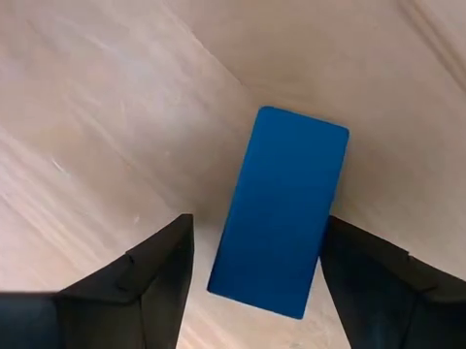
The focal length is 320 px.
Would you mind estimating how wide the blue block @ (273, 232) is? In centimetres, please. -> roughly 2.8 cm
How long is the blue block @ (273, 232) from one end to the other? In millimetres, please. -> roughly 57 mm
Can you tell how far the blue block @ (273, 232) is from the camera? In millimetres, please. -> roughly 92 mm
